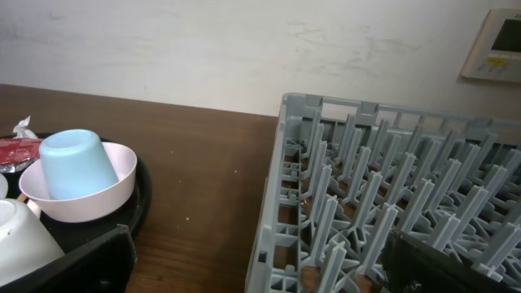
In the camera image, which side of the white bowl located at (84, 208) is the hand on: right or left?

right

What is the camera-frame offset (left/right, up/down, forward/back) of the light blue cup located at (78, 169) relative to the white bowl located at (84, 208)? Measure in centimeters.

0.7 cm to the left; 4.2 cm up; 0.1 cm forward

